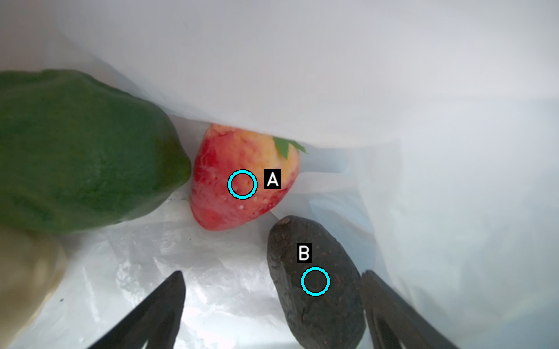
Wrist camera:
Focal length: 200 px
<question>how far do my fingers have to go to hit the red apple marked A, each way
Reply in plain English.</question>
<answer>To get to the red apple marked A: 1.5 centimetres left, 3.6 centimetres up and 2.5 centimetres forward.</answer>
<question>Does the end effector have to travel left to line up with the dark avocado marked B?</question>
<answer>no</answer>
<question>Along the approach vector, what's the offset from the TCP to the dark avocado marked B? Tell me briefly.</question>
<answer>Close to 0.8 centimetres.</answer>
